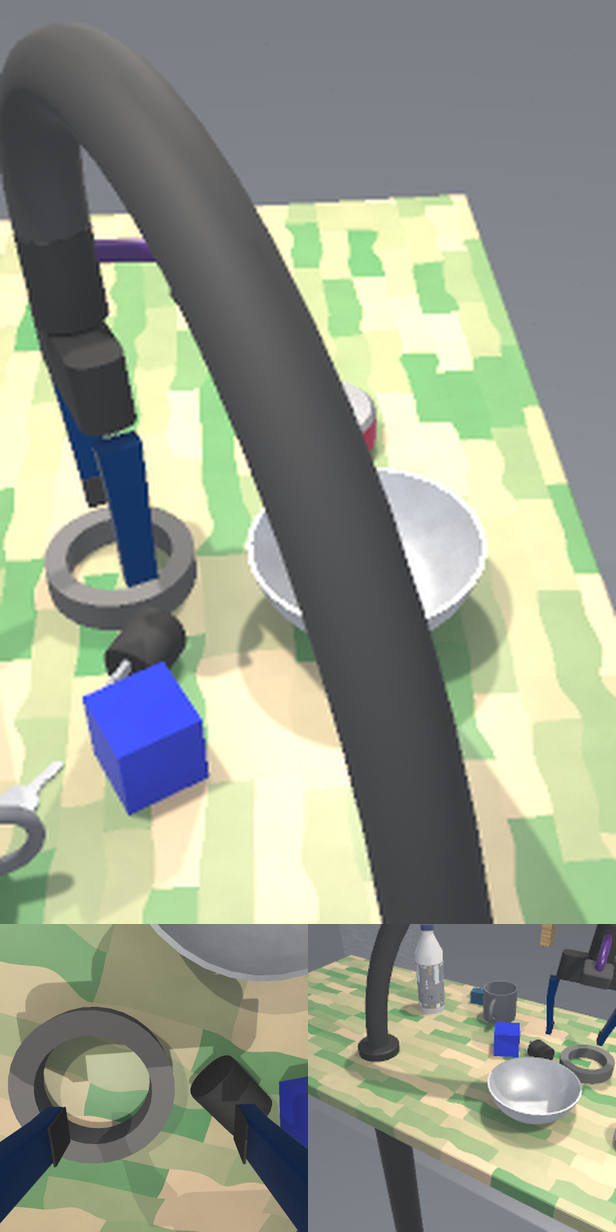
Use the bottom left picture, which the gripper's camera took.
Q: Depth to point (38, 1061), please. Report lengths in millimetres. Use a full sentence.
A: Seen from the camera, point (38, 1061) lies at a depth of 195 mm.
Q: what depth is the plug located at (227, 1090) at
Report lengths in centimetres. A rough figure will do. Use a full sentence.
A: The estimated depth of the plug located at (227, 1090) from the camera is 20 cm.
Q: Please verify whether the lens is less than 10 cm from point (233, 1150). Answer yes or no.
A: No
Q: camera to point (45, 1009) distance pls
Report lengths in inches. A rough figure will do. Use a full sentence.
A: From where the picture was taken, point (45, 1009) is about 8 in away.
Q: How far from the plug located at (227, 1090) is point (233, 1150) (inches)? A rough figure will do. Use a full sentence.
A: In the real scene, point (233, 1150) and the plug located at (227, 1090) are separated by 3 in, point to point.
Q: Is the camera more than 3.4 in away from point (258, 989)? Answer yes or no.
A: Yes
